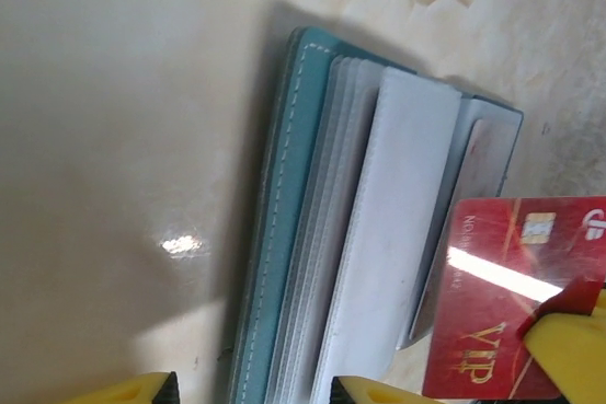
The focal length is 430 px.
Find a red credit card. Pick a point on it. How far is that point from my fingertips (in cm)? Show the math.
Where the fingertips would meet: pixel (255, 395), depth ≈ 9.4 cm
Red credit card: pixel (525, 258), depth ≈ 14.1 cm
Ahead = object depth - fingertip depth = 14.1 - 9.4 = 4.7 cm
Right of the fingertips ≈ 9.0 cm
Down from the fingertips ≈ -2.7 cm
Distance = √(ahead² + right² + down²) = √(4.7² + 9.0² + (-2.7)²) = 10.5 cm
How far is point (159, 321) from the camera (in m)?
0.10
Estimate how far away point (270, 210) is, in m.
0.09
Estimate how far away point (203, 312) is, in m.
0.10
